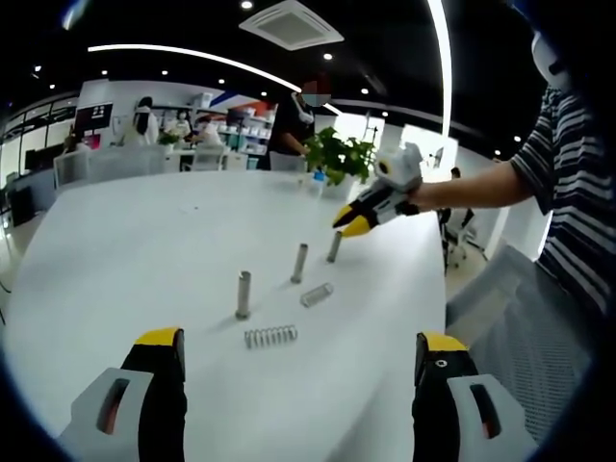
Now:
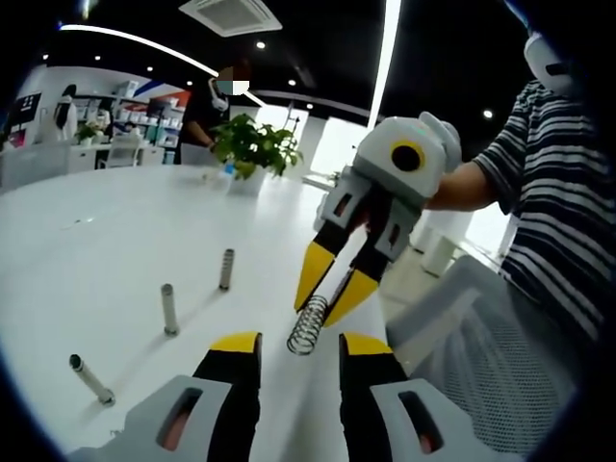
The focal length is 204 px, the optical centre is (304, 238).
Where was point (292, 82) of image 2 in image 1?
[364, 90]
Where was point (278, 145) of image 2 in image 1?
[363, 156]
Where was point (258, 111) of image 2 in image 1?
[335, 119]
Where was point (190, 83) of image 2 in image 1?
[264, 93]
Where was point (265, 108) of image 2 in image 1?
[341, 116]
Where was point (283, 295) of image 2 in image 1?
[372, 270]
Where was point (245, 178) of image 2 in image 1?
[336, 184]
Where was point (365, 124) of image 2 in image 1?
[439, 131]
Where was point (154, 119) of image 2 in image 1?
[233, 128]
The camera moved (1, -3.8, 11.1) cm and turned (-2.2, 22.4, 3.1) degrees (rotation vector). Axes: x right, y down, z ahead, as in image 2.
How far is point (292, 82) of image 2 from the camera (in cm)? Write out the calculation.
Same point in image 1: (364, 90)
Lens distortion: too large to triangulate
Depth: about 356.4 cm
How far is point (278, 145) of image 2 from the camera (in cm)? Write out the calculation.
Same point in image 1: (363, 156)
Lens distortion: too large to triangulate
Depth: about 74.1 cm
